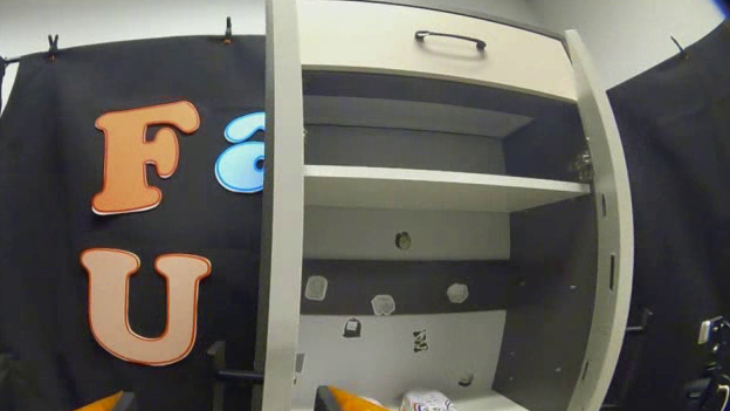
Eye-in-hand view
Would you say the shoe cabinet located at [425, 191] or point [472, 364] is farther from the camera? point [472, 364]
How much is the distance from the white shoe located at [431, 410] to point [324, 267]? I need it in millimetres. 374 millimetres
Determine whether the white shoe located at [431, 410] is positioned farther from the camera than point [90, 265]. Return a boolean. false
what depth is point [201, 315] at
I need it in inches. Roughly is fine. 29 inches
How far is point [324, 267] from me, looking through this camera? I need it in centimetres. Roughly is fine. 72 centimetres
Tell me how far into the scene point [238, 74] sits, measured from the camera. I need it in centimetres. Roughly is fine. 90 centimetres
